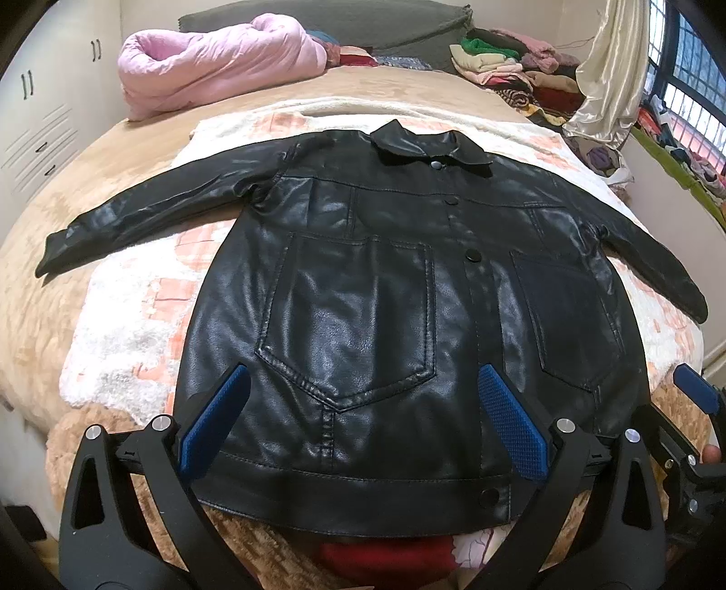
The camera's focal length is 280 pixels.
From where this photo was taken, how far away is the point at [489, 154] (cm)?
About 42.9 cm.

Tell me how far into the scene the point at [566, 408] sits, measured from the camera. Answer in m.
About 0.174 m.

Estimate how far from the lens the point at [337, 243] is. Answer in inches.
About 9.9 in.

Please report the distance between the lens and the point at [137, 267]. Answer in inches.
About 9.0 in.

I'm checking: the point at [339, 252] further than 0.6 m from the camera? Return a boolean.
False

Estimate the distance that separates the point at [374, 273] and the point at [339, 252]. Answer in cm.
About 3.8 cm.

